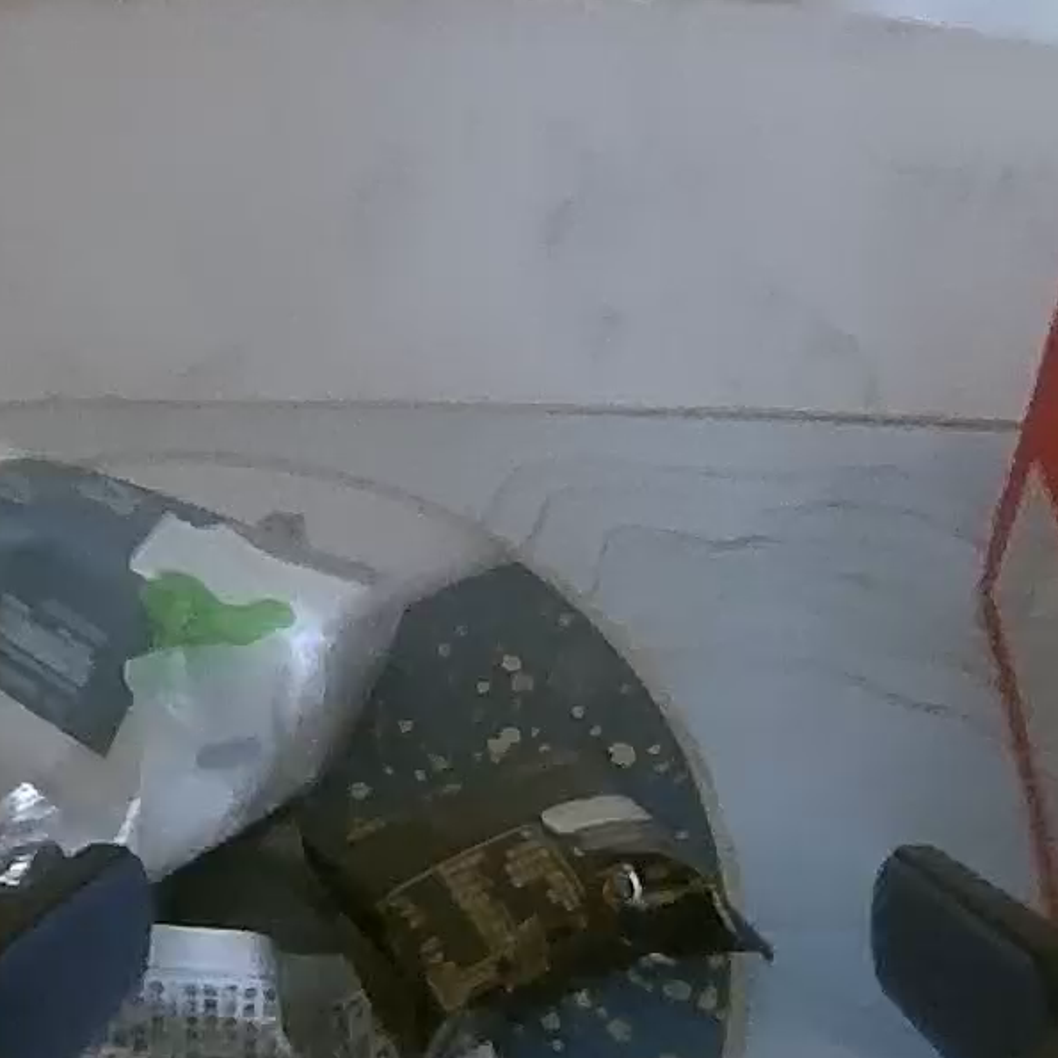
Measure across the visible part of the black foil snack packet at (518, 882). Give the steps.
Real span ≈ 5.1 cm
Edge pixels: (350, 942), (664, 832)
Span in pixels = √((664 − 350)² + (942 − 832)²) = 333 px
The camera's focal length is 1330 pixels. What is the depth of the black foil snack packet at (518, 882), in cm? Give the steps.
Depth = focal length × real span ÷ span in pixels = 1330 × 5.1 ÷ 333 = 20.4 cm
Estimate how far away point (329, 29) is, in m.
0.487
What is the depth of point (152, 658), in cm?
20.2
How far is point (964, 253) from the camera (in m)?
0.376
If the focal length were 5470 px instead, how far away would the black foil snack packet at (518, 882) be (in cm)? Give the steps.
Depth = focal length × real span ÷ span in pixels = 5470 × 5.1 ÷ 333 = 83.8 cm
